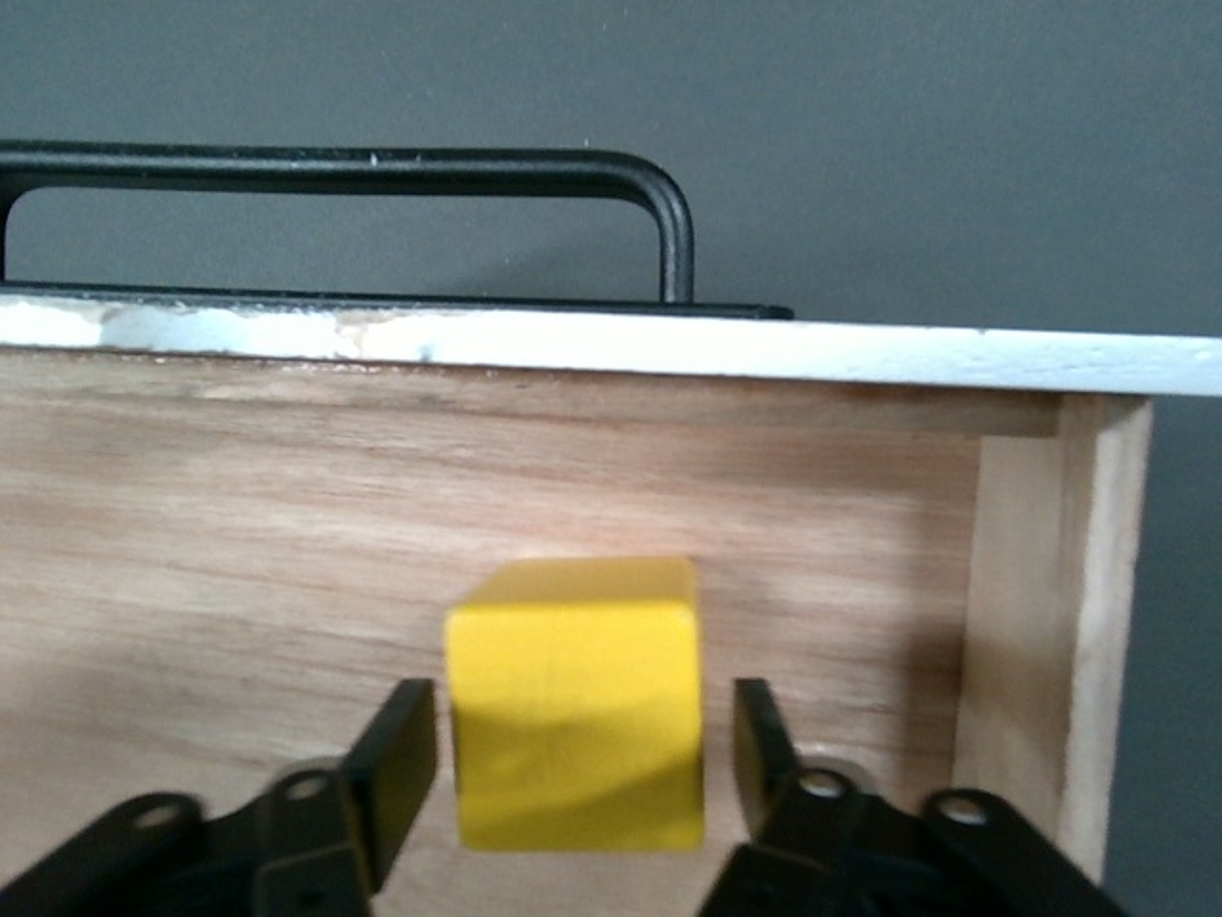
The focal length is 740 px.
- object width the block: 5 cm
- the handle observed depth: 16 cm
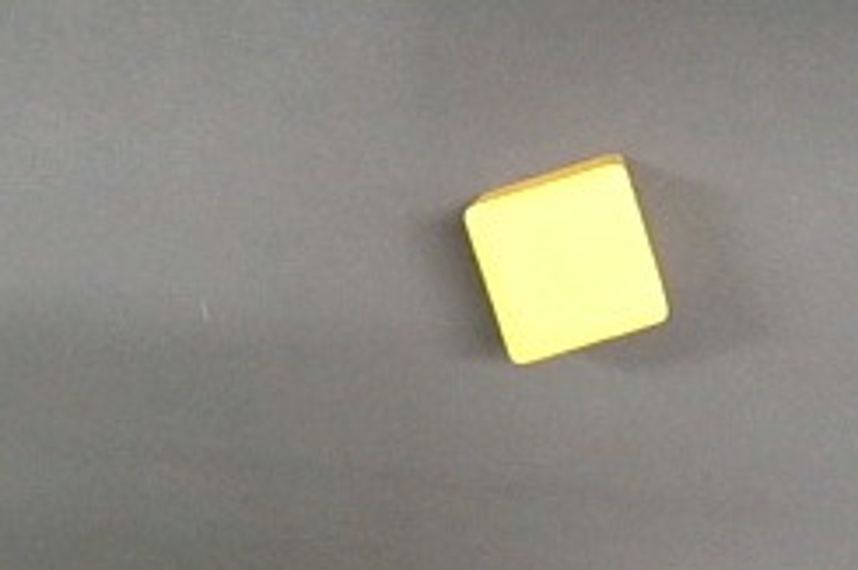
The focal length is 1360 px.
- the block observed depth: 40 cm
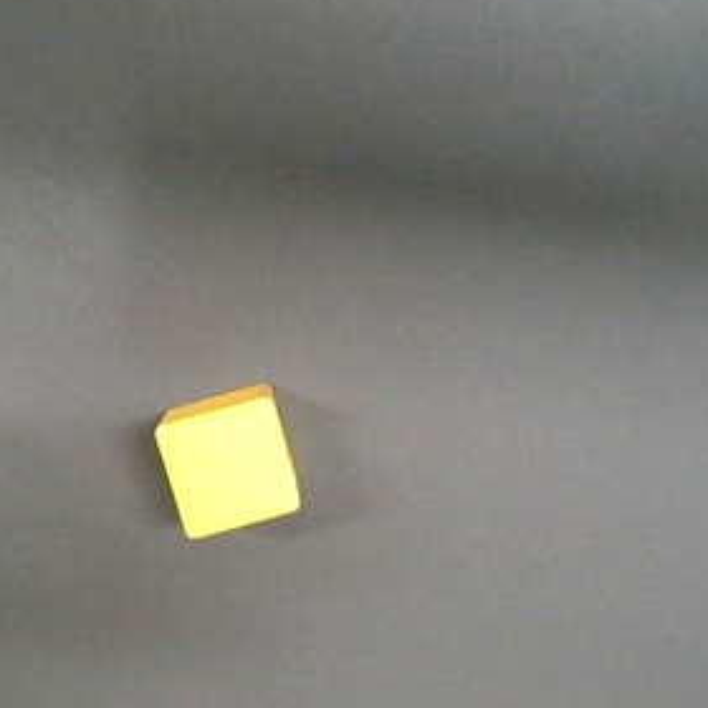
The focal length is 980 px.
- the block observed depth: 40 cm
